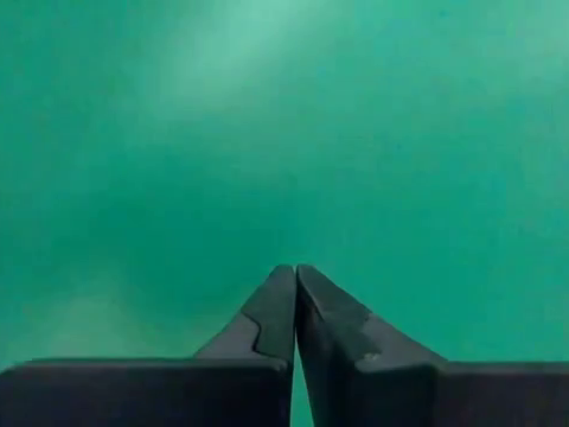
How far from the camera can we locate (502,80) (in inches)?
5.64

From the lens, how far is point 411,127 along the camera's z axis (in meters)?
0.132

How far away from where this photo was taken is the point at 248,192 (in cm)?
11.6

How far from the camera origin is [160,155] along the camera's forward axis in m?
0.105

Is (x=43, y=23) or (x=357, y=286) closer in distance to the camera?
(x=43, y=23)

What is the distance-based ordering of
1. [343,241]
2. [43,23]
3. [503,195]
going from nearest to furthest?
[43,23], [343,241], [503,195]

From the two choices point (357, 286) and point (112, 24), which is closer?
point (112, 24)

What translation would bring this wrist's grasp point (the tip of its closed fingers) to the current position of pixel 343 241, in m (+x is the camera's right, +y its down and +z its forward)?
(0.016, -0.011, 0.020)

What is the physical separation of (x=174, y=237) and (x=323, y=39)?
7.4 centimetres

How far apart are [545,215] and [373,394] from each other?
14.6 cm

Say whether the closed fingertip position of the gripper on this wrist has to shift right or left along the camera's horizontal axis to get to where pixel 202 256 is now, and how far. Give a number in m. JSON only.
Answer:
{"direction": "left", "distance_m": 0.028}

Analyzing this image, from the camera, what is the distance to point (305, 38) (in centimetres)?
11.5

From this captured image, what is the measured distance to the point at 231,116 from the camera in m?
0.111

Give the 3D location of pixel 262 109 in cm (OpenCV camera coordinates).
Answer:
(-0.7, -3.1, 11.4)

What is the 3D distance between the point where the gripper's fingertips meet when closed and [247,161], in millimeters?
39

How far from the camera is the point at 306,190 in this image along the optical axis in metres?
0.122

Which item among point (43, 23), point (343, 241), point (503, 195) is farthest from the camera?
point (503, 195)

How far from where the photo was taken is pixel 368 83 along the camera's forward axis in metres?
0.124

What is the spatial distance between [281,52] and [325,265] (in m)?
0.068

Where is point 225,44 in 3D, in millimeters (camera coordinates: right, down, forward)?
(-17, -47, 107)

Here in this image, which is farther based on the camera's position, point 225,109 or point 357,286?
point 357,286

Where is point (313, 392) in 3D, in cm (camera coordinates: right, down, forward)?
(0.6, 3.9, 8.4)

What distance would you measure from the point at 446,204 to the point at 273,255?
68mm

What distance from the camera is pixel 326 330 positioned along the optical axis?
0.071 metres

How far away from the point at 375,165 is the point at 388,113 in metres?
0.018

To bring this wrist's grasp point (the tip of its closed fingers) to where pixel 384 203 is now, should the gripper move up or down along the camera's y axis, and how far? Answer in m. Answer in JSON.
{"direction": "up", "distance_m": 0.024}

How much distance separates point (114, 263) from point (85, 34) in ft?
0.199
